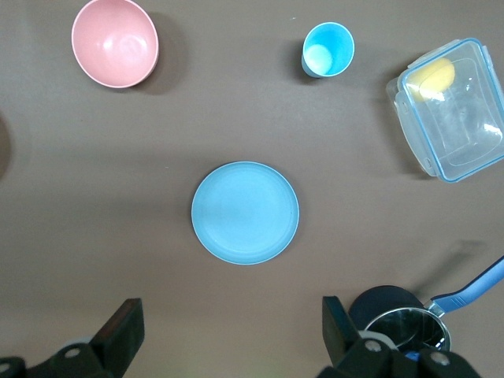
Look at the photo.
The remaining forward travel before the fingers are even with the light blue plate @ [246, 208] is 42.3 centimeters.
